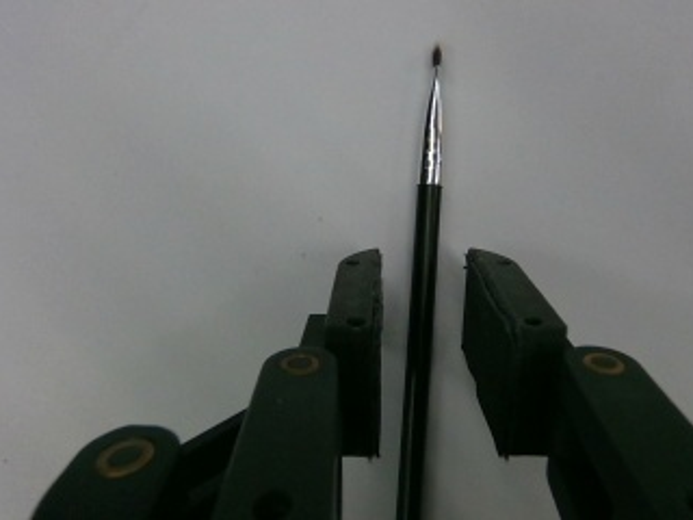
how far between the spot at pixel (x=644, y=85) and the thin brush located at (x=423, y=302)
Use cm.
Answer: 8.0 centimetres.
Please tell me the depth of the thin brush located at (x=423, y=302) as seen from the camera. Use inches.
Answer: 4.4 inches.
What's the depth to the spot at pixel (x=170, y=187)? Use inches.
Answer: 4.8 inches.
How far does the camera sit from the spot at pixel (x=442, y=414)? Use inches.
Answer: 4.4 inches.
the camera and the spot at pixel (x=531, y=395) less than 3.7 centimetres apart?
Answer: Nope.
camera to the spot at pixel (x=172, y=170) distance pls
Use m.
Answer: 0.122 metres.
